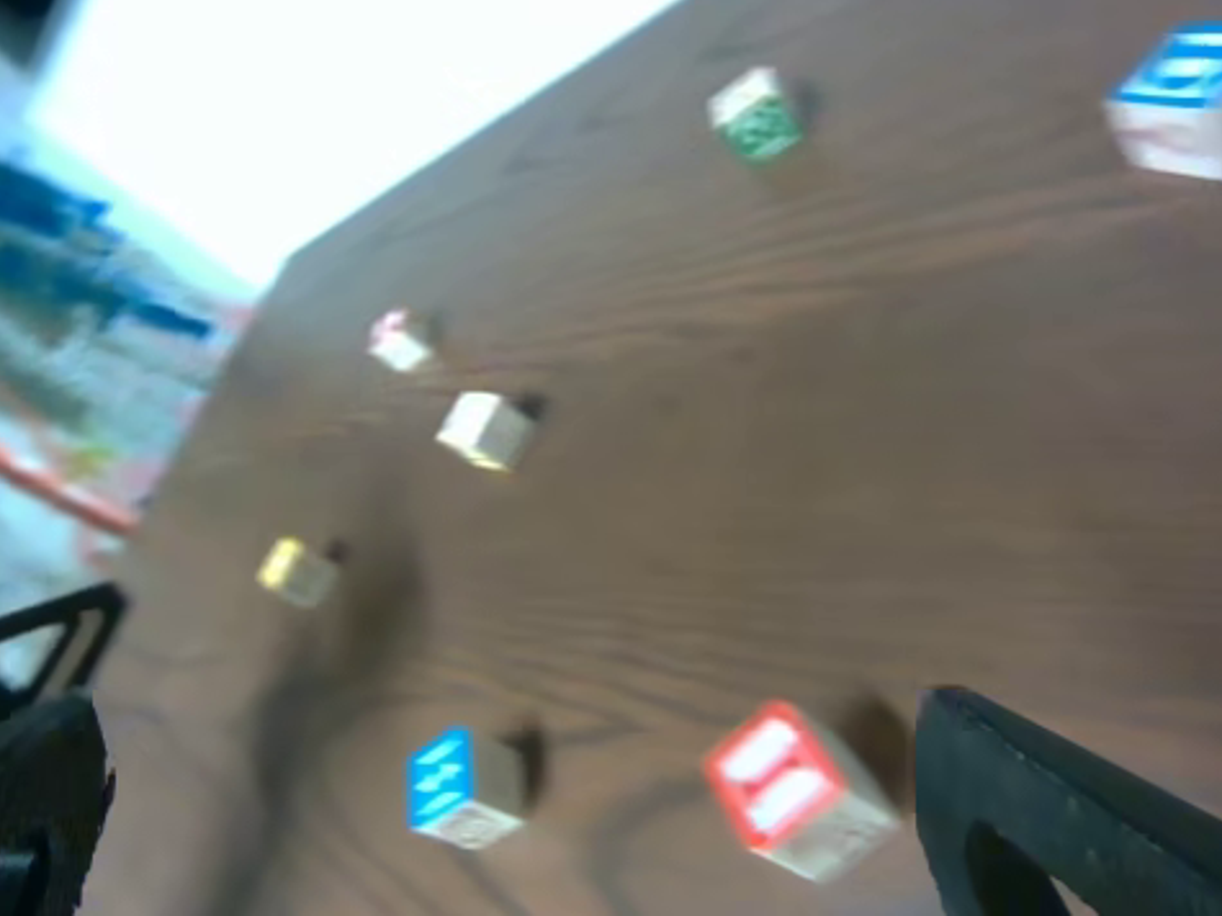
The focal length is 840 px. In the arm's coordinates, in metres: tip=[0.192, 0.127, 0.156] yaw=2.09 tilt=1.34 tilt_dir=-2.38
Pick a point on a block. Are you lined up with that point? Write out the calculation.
Block: pixel (1210, 106)
Going straight down, the gripper lands: below the image
Offset right in the image ≈ 0.138 m
Offset up in the image ≈ 0.186 m
Image right, in the arm's axes = (cos(yaw), sin(yaw)) = (cos(2.09), sin(2.09)) = (-0.496, 0.868)
Image up, in the arm's axes = (-sin(yaw), cos(yaw)) = (-0.868, -0.496)
Move = offset right × image right + offset up × image up = 0.138 × (-0.496, 0.868) + 0.186 × (-0.868, -0.496) = (-0.230, 0.028) m
Target = tip + move = (0.192, 0.127) + (-0.230, 0.028) = (-0.038, 0.155) m
Length of the move = √((-0.230)² + 0.028²) = 0.232 m
Lined up (within 0.02 m)? 0.232 ≥ 0.02, so no
